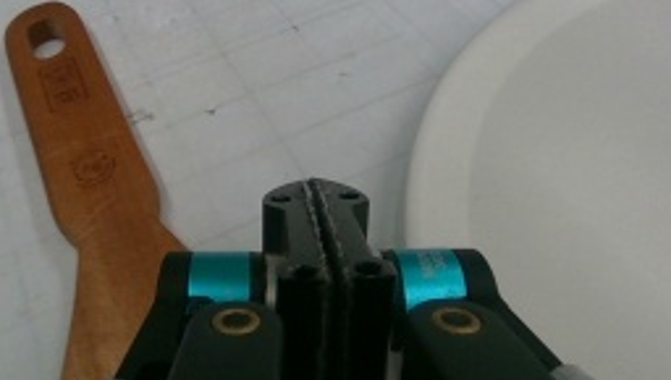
Euclidean distance the handle at (93, 166) to the surface at (617, 82) (millimeters): 124
